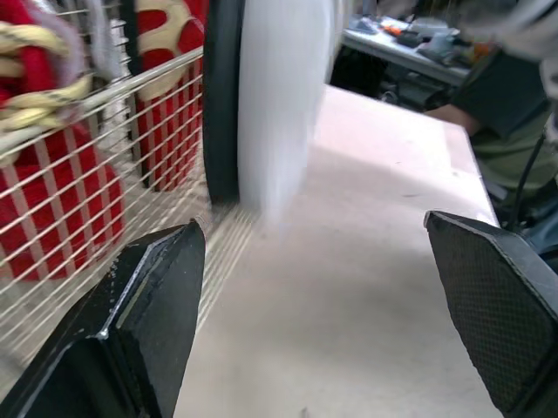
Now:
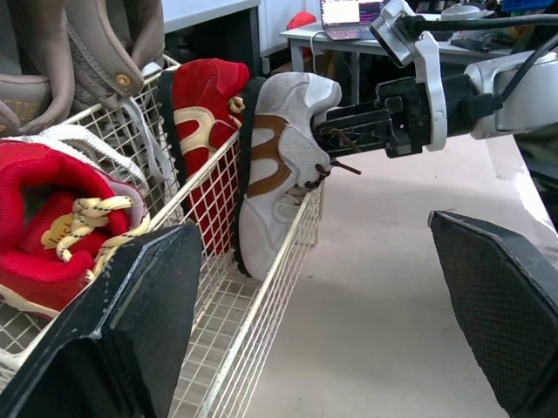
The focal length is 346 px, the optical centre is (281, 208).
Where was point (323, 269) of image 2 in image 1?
[277, 231]
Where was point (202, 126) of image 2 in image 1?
[172, 21]
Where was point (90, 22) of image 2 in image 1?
out of view
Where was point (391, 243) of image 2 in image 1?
[351, 217]
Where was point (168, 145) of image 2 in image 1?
[124, 38]
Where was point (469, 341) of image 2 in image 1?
on the gripper
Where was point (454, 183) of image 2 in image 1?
[414, 172]
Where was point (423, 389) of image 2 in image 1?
[373, 368]
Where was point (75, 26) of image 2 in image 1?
out of view
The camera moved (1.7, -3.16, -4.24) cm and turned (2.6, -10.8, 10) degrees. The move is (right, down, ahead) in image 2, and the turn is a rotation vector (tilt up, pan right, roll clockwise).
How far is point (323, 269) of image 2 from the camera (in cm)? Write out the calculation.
Match in image 1: (277, 231)
Lens distortion: small
Without the rotation = (277, 231) rotated by (-2.6, 10.8, -10) degrees = (348, 242)
Parallax in y = 242 - 269 = -27 px
Pixels from centre = 242 - 208 = 34 px
Depth = (focal length * move down - pixels from centre * move ahead) / parallax = (346 * (-3.16) - 34 * (-4.24)) / (-27) = (-1093.36 - (-144.16)) / (-27) = -949.2 / (-27) = 35.2 cm
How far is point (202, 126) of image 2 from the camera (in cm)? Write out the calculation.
Match in image 1: (172, 21)
Lens distortion: small
Without the rotation = (172, 21) rotated by (-2.6, 10.8, -10) degrees = (215, 64)
Parallax in y = 64 - 126 = -62 px
Pixels from centre = 64 - 208 = -144 px
Depth = (focal length * move down - pixels from centre * move ahead) / parallax = (346 * (-3.16) - (-144) * (-4.24)) / (-62) = (-1093.36 - 610.56) / (-62) = -1703.92 / (-62) = 27.5 cm
